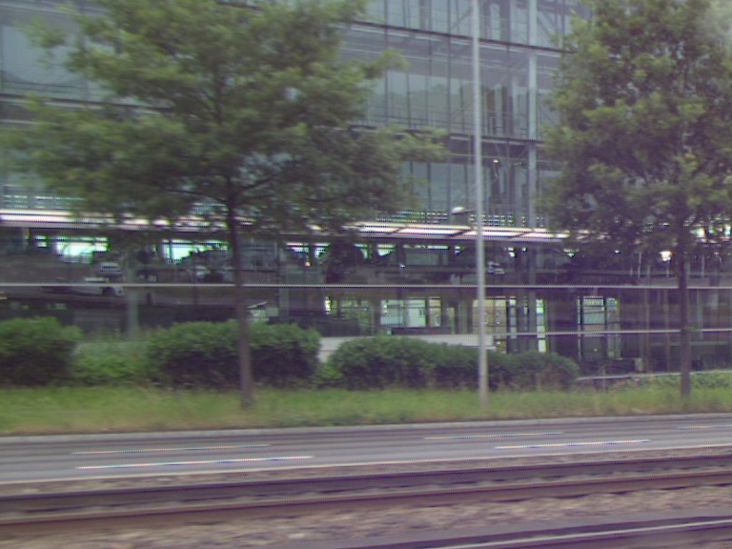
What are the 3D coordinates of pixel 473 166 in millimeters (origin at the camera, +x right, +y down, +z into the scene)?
(2710, -2644, 23993)

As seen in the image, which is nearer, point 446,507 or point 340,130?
point 446,507

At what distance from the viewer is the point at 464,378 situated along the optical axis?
97.1 ft

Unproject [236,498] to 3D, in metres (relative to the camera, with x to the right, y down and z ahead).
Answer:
(-1.07, 1.85, 8.45)

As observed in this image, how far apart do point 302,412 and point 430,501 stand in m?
12.8

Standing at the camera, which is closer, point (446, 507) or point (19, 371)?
point (446, 507)

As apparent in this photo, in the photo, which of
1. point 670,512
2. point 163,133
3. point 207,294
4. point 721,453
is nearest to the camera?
point 670,512

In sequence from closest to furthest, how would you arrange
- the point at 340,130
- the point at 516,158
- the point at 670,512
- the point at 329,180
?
the point at 670,512
the point at 340,130
the point at 329,180
the point at 516,158

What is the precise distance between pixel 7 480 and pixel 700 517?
6831 millimetres

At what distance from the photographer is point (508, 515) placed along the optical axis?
817 cm

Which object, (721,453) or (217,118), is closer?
(721,453)

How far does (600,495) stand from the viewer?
8.88 metres

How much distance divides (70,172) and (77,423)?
4695mm

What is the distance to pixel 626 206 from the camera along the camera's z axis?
79.1 ft

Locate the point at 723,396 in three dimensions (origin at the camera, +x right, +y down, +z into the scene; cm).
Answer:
(995, 325, 2499)

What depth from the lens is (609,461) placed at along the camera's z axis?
1122 cm

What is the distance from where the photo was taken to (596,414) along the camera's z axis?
2310 cm

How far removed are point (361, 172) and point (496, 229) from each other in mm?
15698

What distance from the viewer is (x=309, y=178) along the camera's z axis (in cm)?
2165

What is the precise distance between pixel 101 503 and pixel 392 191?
13962 millimetres

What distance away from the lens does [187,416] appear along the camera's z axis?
68.1 feet

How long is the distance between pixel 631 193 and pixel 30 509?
16.7 metres

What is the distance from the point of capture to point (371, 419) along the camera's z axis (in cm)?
2144
